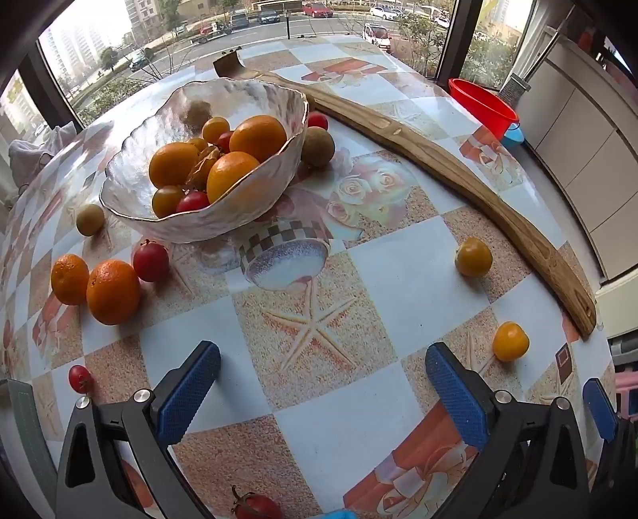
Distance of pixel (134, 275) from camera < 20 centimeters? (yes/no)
Yes.
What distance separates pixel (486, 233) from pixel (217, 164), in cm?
16.9 centimeters.
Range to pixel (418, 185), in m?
0.148 meters.
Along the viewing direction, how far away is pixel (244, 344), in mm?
114 millimeters.
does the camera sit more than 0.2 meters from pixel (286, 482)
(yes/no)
No.
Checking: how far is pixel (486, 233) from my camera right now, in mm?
136 millimeters.
